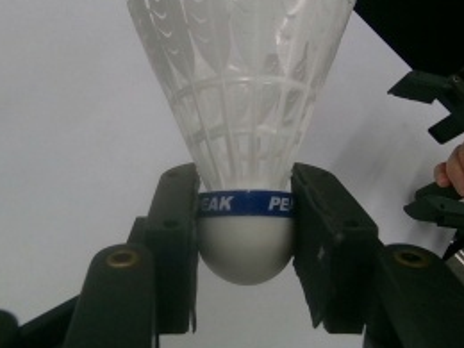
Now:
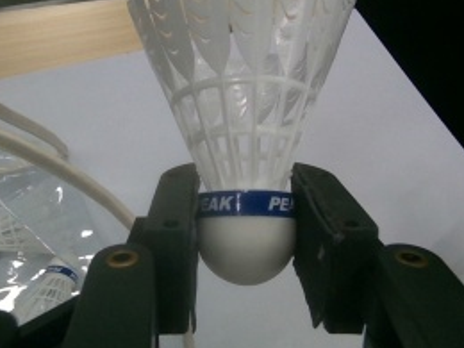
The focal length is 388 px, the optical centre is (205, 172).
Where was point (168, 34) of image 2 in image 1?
moved
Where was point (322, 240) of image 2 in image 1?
on the gripper
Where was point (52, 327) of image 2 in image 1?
on the gripper
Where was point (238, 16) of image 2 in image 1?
moved
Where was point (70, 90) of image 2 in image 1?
out of view
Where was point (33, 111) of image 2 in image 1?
out of view
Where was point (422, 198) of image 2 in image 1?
[326, 92]
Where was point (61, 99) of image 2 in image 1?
out of view
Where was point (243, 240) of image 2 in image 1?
moved
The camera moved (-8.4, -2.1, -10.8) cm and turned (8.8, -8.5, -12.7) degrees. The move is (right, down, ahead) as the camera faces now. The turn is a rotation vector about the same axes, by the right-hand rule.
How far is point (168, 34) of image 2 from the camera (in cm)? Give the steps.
Match in image 1: it moved, so can't triangulate
Estimated depth ≈ 8.9 cm
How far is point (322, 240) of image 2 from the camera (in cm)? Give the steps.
Match in image 1: it moves with the camera, so can't triangulate
Estimated depth ≈ 7.8 cm
